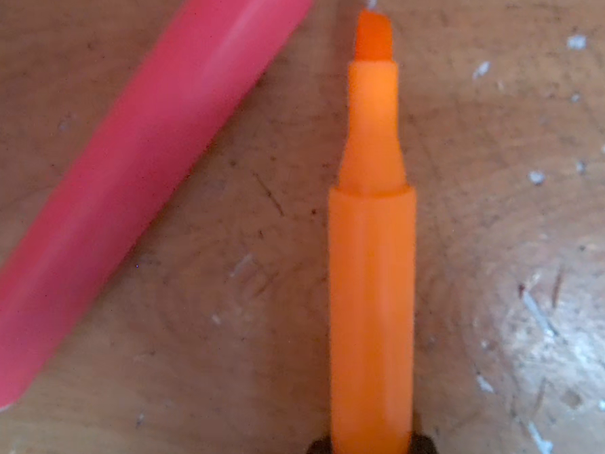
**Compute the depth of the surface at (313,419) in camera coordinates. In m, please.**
0.099 meters from the camera.

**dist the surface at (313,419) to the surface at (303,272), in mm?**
They're about 31 millimeters apart.

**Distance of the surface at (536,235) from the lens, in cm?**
Close to 8.1 centimeters.

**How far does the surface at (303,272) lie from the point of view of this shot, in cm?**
Approximately 9.1 centimeters.

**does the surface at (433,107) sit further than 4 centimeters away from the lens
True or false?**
true

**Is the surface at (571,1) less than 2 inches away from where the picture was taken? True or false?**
false

